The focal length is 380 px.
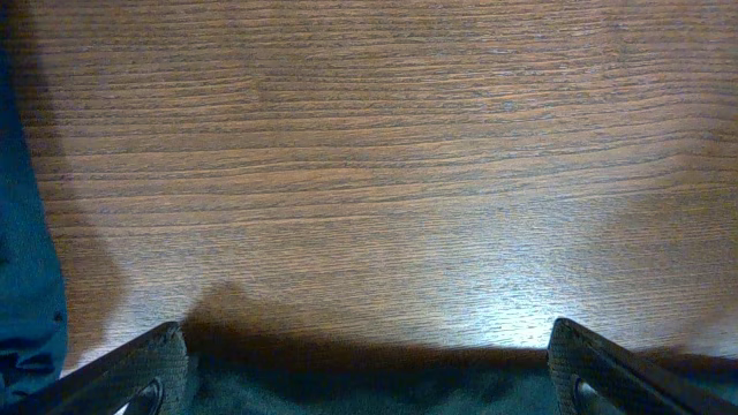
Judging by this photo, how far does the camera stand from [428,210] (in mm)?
172

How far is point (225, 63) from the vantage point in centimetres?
15.0

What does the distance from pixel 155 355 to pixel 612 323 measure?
0.21m

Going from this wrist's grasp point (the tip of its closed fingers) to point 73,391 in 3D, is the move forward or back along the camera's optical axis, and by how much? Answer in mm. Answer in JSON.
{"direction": "back", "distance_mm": 33}

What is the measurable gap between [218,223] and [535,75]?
0.15 metres

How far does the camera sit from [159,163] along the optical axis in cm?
15.6

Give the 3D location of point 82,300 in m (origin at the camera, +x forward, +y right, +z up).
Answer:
(0.166, -0.129, -0.041)

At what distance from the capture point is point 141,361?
77 millimetres

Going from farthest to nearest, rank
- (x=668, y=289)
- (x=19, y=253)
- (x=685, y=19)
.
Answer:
(x=668, y=289) > (x=685, y=19) > (x=19, y=253)

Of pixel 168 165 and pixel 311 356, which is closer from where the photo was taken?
pixel 168 165

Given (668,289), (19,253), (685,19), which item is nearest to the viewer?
(19,253)

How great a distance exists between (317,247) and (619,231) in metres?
0.15

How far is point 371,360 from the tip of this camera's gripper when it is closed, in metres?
0.10

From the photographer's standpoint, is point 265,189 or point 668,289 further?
point 668,289

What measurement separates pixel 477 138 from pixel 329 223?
7.6 centimetres

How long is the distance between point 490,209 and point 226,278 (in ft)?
0.41

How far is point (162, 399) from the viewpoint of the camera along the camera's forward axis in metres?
0.09

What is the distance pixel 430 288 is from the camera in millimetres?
182

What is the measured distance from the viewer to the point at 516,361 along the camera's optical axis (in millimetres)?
197

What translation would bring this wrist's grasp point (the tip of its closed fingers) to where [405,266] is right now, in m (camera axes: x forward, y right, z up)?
(0.082, 0.018, 0.006)

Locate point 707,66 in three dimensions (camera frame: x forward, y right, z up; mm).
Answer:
(170, 154, 65)

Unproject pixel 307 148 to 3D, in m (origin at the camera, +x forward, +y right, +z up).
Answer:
(0.161, -0.027, 0.026)

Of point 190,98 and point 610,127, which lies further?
point 610,127

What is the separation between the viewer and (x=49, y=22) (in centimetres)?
14.0

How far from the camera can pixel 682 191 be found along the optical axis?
18.3 centimetres

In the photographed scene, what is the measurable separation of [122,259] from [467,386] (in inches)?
6.87

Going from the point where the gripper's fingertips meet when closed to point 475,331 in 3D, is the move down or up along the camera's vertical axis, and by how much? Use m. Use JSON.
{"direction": "down", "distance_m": 0.029}
